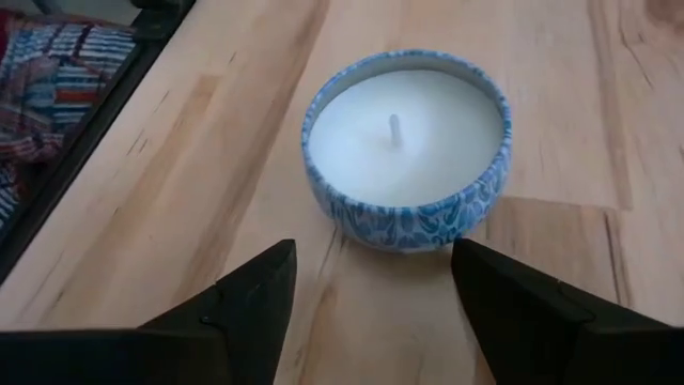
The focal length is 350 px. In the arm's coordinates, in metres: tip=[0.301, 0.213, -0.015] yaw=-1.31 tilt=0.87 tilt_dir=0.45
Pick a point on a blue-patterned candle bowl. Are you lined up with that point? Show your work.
Blue-patterned candle bowl: pixel (395, 229)
Going straight down, the gripper lands at: (382, 251)
Gap right in the image ~ 0.007 m
Gap up in the image ~ -0.003 m
Image right, in the arm's axes = (cos(yaw), sin(yaw)) = (cos(-1.31), sin(-1.31)) = (0.258, -0.966)
Image up, in the arm's axes = (-sin(yaw), cos(yaw)) = (0.966, 0.258)
Move = gap right * image right + gap up * image up = 0.007 * (0.258, -0.966) + (-0.003) * (0.966, 0.258) = (-0.001, -0.008) m
Goal = tip + move = (0.301, 0.213) + (-0.001, -0.008) = (0.300, 0.205) m
Length of the move = sqrt((-0.001)**2 + (-0.008)**2) = 0.008 m
Lined up (within 0.02 m)? 0.008 < 0.02, so yes
